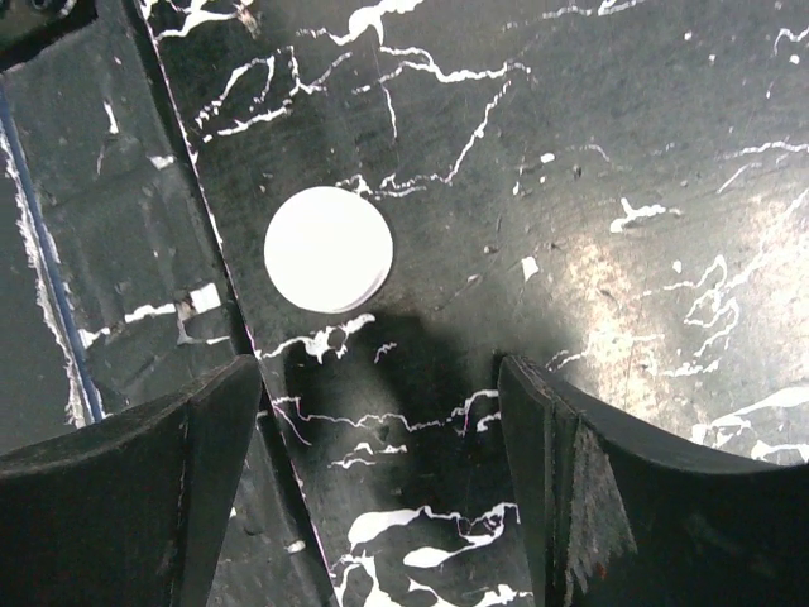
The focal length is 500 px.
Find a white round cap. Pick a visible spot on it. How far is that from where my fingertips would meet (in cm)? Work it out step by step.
Where the fingertips would meet: at (378, 364), depth ≈ 14.9 cm
White round cap: at (330, 243), depth ≈ 15.9 cm
Forward = object depth − fingertip depth = 15.9 − 14.9 = 1.0 cm
Right of the fingertips ≈ -1.6 cm
Down from the fingertips ≈ -3.7 cm
Distance = √(forward² + right² + down²) = √(1.0² + (-1.6)² + (-3.7)²) = 4.2 cm
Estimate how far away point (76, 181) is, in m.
0.189
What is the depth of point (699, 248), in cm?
14.5
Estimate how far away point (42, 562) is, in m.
0.060
